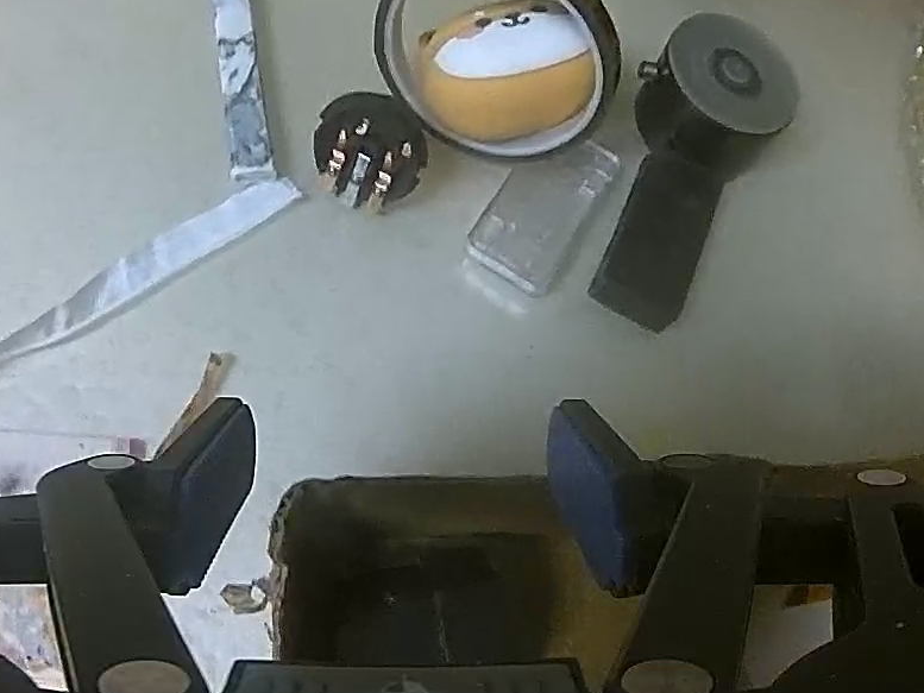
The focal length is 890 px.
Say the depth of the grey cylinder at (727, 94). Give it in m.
Looks like 0.320 metres.
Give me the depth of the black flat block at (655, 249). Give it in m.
It's 0.311 metres away.
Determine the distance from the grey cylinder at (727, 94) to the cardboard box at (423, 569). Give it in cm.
They're about 20.9 centimetres apart.
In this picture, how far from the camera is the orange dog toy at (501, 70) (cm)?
It's 29.9 centimetres away.
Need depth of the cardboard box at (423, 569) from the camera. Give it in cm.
22.0 centimetres or so.
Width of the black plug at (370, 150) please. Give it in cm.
Around 3.7 centimetres across.
